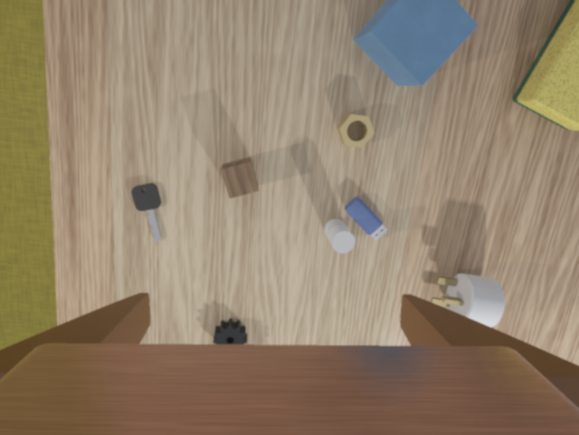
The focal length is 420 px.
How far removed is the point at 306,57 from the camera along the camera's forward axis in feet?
1.131

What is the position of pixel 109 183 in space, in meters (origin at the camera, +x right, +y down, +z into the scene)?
(-0.155, -0.029, 0.359)

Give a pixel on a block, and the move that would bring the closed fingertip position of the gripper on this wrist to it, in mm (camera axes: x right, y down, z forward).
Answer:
[240, 178], offset (-34, -68, 174)

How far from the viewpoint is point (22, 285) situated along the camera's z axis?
3.561 feet

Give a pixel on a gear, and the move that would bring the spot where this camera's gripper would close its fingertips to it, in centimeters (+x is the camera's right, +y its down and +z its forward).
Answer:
(230, 333), offset (-5.0, 7.2, 22.8)

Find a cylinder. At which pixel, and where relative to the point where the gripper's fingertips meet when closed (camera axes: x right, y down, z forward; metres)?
(339, 236), offset (0.047, -0.021, 0.186)

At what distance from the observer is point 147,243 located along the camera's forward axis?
377mm

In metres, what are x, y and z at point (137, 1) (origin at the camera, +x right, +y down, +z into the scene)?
(-0.117, -0.165, 0.321)

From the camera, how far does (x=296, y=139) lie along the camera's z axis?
0.363 meters

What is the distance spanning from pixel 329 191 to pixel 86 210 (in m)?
0.214

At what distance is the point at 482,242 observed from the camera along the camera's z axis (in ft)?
1.344

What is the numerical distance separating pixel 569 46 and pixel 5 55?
1061 mm

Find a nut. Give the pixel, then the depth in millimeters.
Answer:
[363, 136], 359 millimeters

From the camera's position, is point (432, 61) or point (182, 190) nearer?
point (432, 61)

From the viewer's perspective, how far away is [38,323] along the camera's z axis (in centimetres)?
112.2

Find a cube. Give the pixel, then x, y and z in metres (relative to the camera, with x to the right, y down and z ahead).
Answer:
(414, 37), at (0.087, -0.124, 0.298)

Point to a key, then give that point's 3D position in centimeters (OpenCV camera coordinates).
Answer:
(148, 204), at (-12.2, -1.1, 36.3)

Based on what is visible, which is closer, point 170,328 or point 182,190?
point 182,190

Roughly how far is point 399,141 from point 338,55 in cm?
9.0

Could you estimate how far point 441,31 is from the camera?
0.979 feet

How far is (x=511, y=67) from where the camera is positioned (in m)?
0.364

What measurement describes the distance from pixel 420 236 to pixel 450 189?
5.1cm

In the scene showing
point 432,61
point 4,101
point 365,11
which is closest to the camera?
point 432,61
